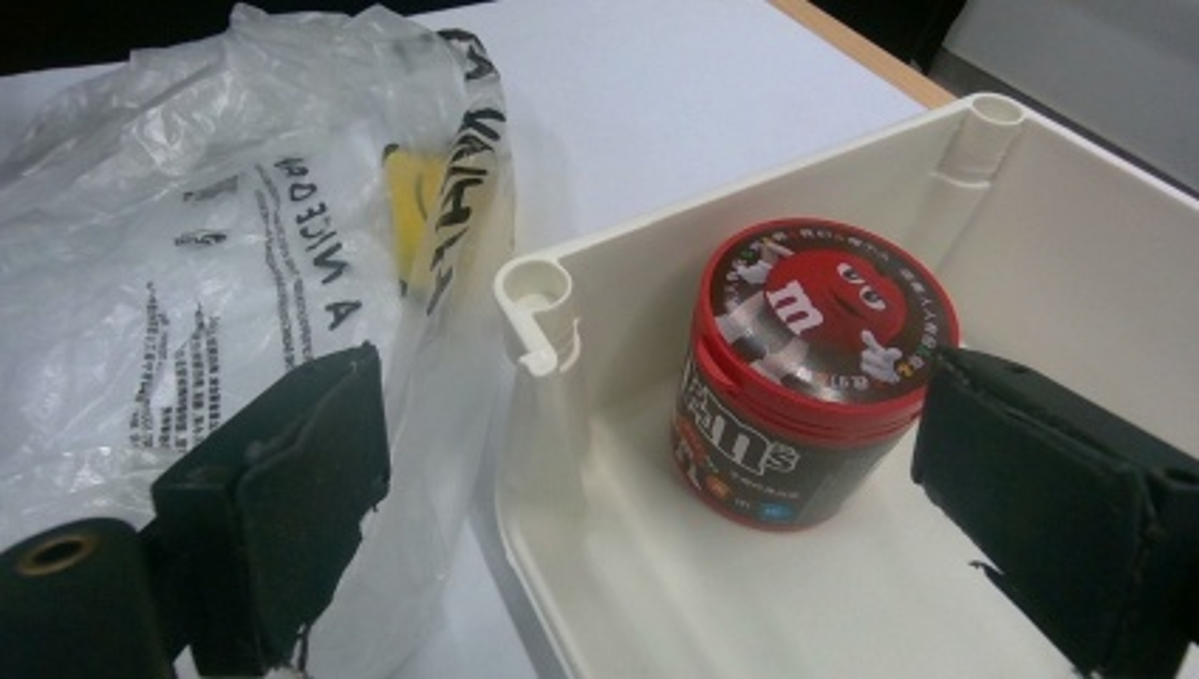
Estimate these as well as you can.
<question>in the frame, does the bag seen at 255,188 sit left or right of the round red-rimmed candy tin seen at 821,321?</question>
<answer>left</answer>
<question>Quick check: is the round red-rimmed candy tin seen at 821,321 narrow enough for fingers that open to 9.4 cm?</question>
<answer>yes</answer>
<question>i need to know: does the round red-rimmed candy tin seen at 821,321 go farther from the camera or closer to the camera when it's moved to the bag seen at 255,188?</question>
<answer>farther</answer>
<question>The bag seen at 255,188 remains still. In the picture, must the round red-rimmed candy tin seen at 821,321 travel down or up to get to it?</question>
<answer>up</answer>
